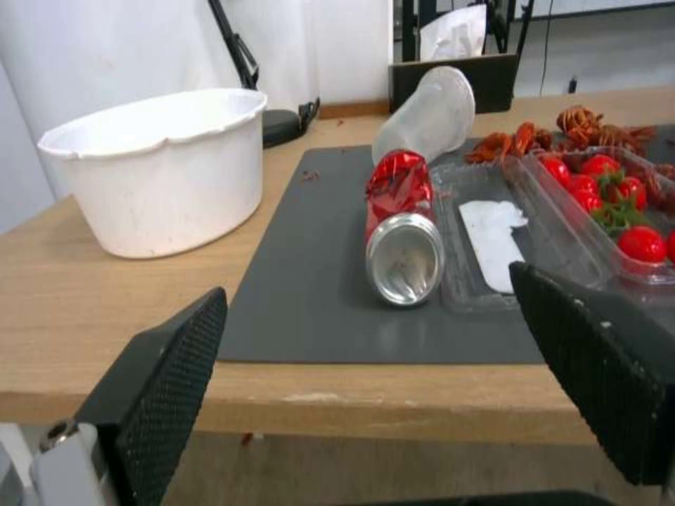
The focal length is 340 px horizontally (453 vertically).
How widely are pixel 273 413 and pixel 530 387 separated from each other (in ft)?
0.491

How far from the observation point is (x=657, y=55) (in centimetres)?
246.0

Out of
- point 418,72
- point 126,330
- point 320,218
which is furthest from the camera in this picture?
point 418,72

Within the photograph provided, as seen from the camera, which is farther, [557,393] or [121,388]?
[557,393]

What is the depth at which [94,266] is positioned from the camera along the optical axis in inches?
13.93

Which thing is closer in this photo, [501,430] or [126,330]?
[501,430]

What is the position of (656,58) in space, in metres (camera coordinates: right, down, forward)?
(2.313, -1.078, 2.469)

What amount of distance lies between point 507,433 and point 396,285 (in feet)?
0.317

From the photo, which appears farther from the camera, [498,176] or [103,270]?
[498,176]

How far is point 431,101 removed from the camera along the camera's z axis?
1.440 feet

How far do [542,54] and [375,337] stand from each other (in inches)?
115.66

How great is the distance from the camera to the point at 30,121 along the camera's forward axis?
864 millimetres

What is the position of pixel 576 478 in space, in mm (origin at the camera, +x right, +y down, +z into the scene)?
(661, 457, 937)

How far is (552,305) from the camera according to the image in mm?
94

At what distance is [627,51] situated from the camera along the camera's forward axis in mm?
2455

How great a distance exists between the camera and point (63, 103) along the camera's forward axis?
0.842 metres

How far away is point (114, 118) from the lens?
17.14 inches

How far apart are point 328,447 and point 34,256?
886mm

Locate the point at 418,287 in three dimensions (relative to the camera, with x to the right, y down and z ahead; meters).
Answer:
(0.058, 0.017, 0.245)

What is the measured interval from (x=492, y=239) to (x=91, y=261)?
1.317 feet

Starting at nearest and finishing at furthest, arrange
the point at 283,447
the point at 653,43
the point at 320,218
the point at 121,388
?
the point at 121,388 < the point at 320,218 < the point at 283,447 < the point at 653,43

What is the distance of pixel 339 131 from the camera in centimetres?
66.3

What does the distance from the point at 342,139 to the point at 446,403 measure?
476 millimetres
